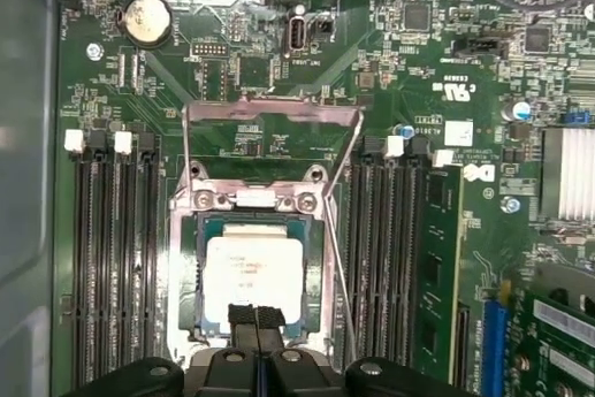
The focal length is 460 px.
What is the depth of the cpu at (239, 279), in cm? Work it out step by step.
Real size ≈ 4.6 cm
Edge pixels: (201, 279), (304, 279)
Size in the image = 304 − 201 = 103 px
Distance = focal length × real size ÷ size in the image = 460 × 4.6 ÷ 103 = 20.5 cm
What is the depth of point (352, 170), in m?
0.21
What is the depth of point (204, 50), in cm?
21.0
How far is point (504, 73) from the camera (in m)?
0.21
